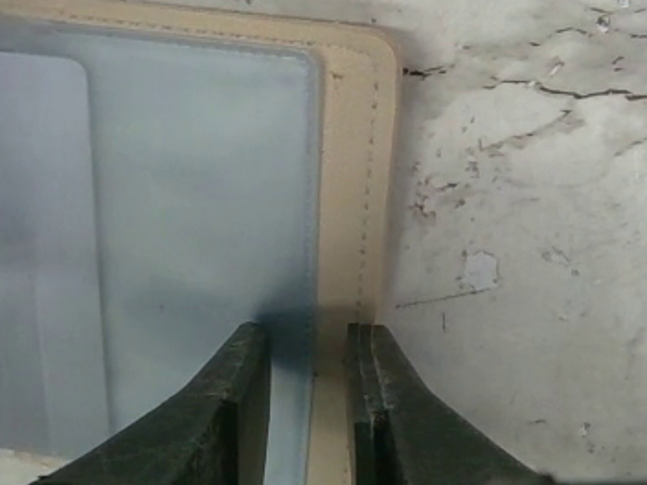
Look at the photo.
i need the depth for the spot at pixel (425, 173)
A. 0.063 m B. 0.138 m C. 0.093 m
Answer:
B. 0.138 m
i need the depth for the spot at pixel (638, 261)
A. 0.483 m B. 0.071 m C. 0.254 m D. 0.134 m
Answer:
D. 0.134 m
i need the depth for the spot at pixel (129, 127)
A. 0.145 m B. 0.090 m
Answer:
A. 0.145 m
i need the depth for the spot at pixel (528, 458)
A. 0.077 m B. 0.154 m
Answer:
B. 0.154 m
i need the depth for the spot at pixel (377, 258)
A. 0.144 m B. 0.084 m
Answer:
A. 0.144 m
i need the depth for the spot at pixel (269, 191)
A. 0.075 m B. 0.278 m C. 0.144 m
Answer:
C. 0.144 m
